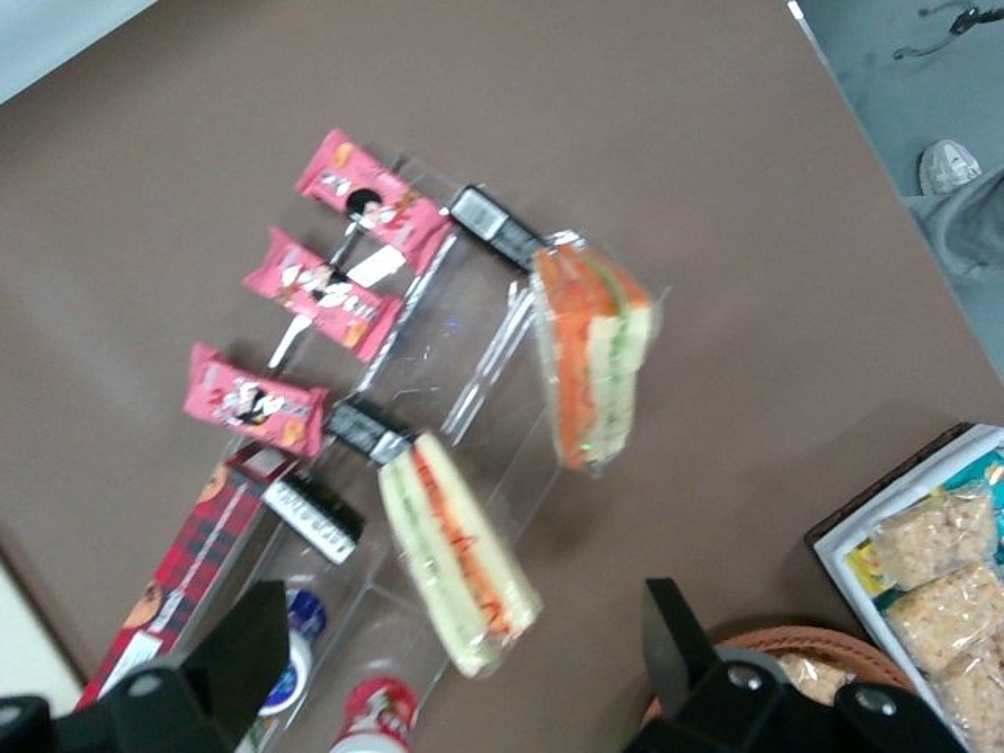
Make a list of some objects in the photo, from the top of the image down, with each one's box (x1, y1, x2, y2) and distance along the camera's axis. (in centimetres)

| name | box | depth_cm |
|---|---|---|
| pink snack packet | [296, 130, 450, 275] | 47.9 |
| clear plastic tray | [179, 158, 558, 750] | 56.3 |
| pink snack packet | [243, 227, 403, 362] | 49.0 |
| wrapped sandwich | [532, 237, 659, 469] | 31.7 |
| pink snack packet | [184, 344, 328, 457] | 49.3 |
| wrapped sandwich | [378, 433, 541, 676] | 33.7 |
| red plaid box | [77, 442, 296, 709] | 45.2 |
| brown wicker basket | [642, 626, 916, 723] | 56.6 |

